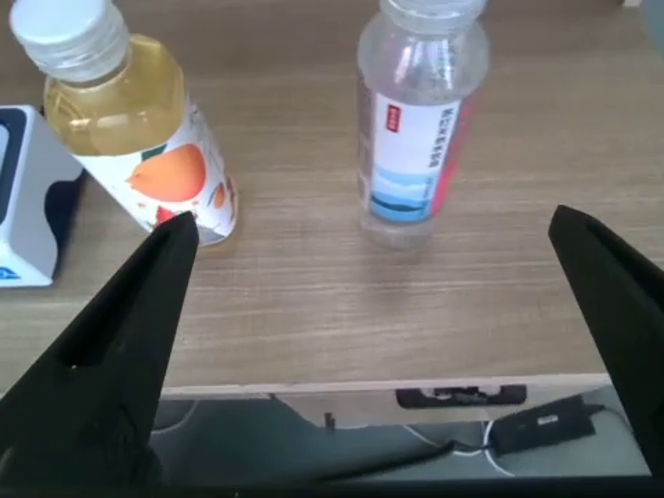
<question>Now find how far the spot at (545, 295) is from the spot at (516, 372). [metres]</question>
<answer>0.058 m</answer>
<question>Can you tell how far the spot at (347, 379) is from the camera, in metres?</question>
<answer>0.282 m</answer>
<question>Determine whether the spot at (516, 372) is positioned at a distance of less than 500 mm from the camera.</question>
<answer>Yes</answer>
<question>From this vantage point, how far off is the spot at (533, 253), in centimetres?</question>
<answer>31.6 cm</answer>
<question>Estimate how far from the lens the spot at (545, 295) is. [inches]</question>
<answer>11.9 in</answer>
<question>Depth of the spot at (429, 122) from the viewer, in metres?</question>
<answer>0.194 m</answer>
